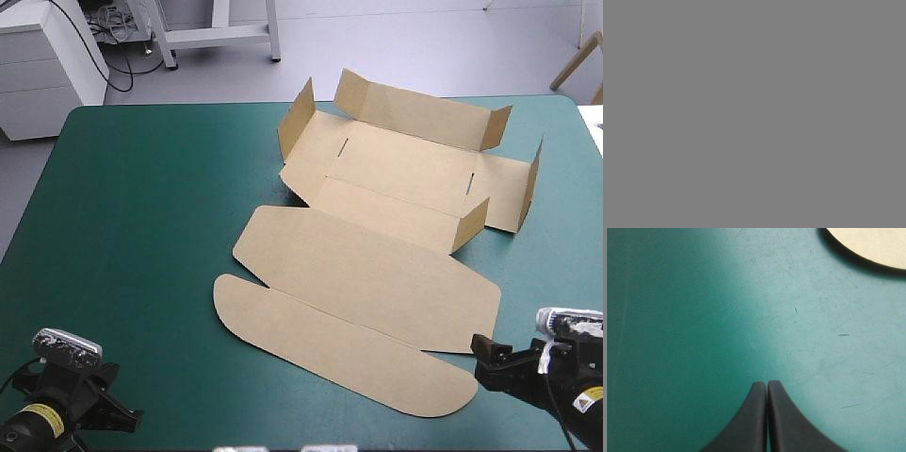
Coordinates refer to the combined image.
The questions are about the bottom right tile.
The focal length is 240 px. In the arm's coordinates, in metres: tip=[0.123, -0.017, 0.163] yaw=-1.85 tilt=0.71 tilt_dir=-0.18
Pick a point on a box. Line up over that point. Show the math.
Box: at (885, 248)
Where the gripper would land: (777, 409)
Error right in the picture ≈ 0.114 m
Error up in the picture ≈ 0.149 m
Picture right, in the arm's axes = (cos(yaw), sin(yaw)) = (cos(-1.85), sin(-1.85)) = (-0.276, -0.961)
Picture up, in the arm's axes = (-sin(yaw), cos(yaw)) = (0.961, -0.276)
Move = error right × picture right + error up × picture up = 0.114 × (-0.276, -0.961) + 0.149 × (0.961, -0.276) = (0.112, -0.151) m
Goal = tip + move = (0.123, -0.017) + (0.112, -0.151) = (0.235, -0.168) m
Length of the move = √(0.112² + (-0.151)²) = 0.188 m
Lined up before moving (within 0.02 m)? 0.188 ≥ 0.02, so no
